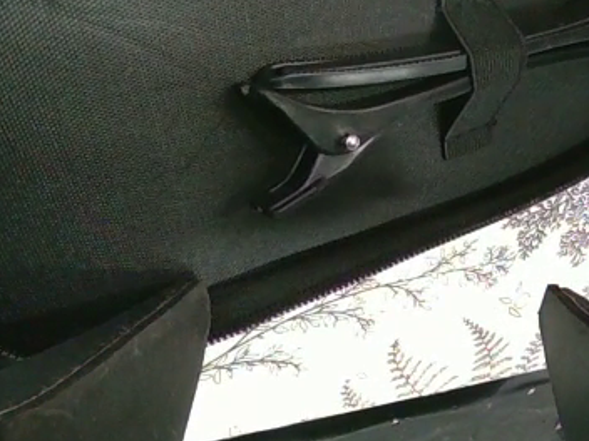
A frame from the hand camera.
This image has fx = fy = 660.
Prompt: If the black pouch were knocked straight sideways toward the closer of the photo's left and right edges, which edge would it head for, left or right?
Response: Left

Prompt: If this photo were flipped vertically, would the black pouch appear on the right or left side of the gripper?
Response: Left

